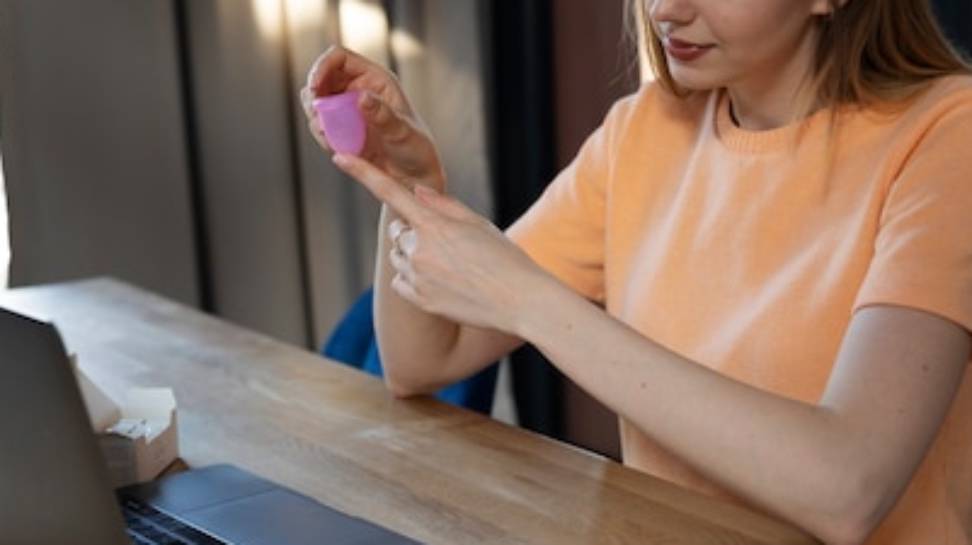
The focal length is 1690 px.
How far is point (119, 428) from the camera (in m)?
1.49
